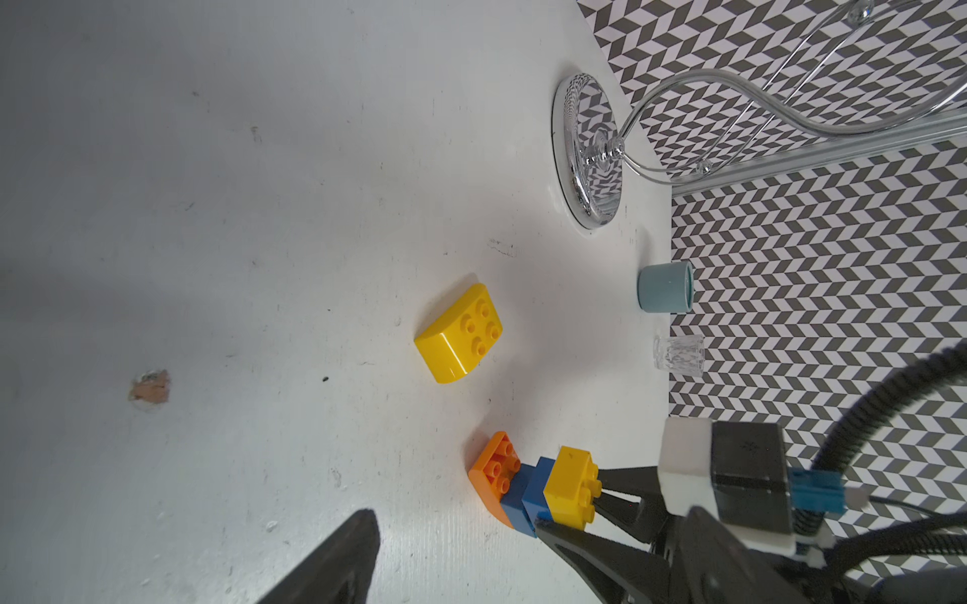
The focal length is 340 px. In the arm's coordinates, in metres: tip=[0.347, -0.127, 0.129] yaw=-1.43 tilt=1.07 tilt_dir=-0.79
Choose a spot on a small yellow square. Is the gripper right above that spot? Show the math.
Small yellow square: at (572, 487)
Going straight down, the gripper lands at: (312, 449)
Error right in the image ≈ 0.113 m
Error up in the image ≈ -0.033 m
Image right, in the arm's axes = (cos(yaw), sin(yaw)) = (cos(-1.43), sin(-1.43)) = (0.140, -0.990)
Image up, in the arm's axes = (-sin(yaw), cos(yaw)) = (0.990, 0.140)
Move = error right · image right + error up · image up = 0.113 · (0.140, -0.990) + (-0.033) · (0.990, 0.140) = (-0.017, -0.116) m
New position = tip + move = (0.347, -0.127) + (-0.017, -0.116) = (0.330, -0.243) m
Length of the move = √((-0.017)² + (-0.116)²) = 0.117 m
Lined up (within 0.02 m)? 0.117 ≥ 0.02, so no
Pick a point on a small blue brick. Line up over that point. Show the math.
Small blue brick: at (535, 504)
Going straight down, the gripper lands at: (312, 449)
Error right in the image ≈ 0.116 m
Error up in the image ≈ -0.050 m
Image right, in the arm's axes = (cos(yaw), sin(yaw)) = (cos(-1.43), sin(-1.43)) = (0.140, -0.990)
Image up, in the arm's axes = (-sin(yaw), cos(yaw)) = (0.990, 0.140)
Move = error right · image right + error up · image up = 0.116 · (0.140, -0.990) + (-0.050) · (0.990, 0.140) = (-0.033, -0.122) m
New position = tip + move = (0.347, -0.127) + (-0.033, -0.122) = (0.314, -0.249) m
Length of the move = √((-0.033)² + (-0.122)²) = 0.126 m
Already lined up (within 0.02 m)? 0.126 ≥ 0.02, so no
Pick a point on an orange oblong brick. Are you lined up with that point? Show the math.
Orange oblong brick: at (495, 468)
Going straight down, the gripper lands at: (312, 449)
Error right in the image ≈ 0.115 m
Error up in the image ≈ -0.035 m
Image right, in the arm's axes = (cos(yaw), sin(yaw)) = (cos(-1.43), sin(-1.43)) = (0.140, -0.990)
Image up, in the arm's axes = (-sin(yaw), cos(yaw)) = (0.990, 0.140)
Move = error right · image right + error up · image up = 0.115 · (0.140, -0.990) + (-0.035) · (0.990, 0.140) = (-0.019, -0.119) m
New position = tip + move = (0.347, -0.127) + (-0.019, -0.119) = (0.328, -0.246) m
Length of the move = √((-0.019)² + (-0.119)²) = 0.121 m
Lined up (within 0.02 m)? 0.121 ≥ 0.02, so no
